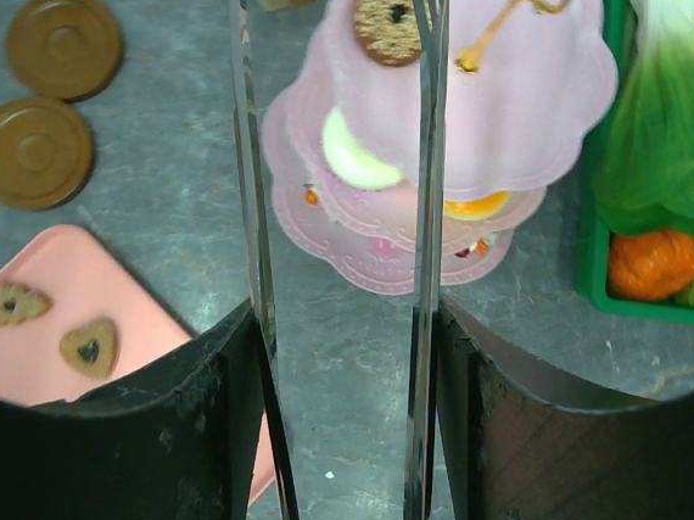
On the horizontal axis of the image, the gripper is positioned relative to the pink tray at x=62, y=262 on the right.
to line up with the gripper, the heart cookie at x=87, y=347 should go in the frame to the right.
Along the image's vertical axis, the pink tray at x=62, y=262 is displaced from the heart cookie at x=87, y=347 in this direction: up.
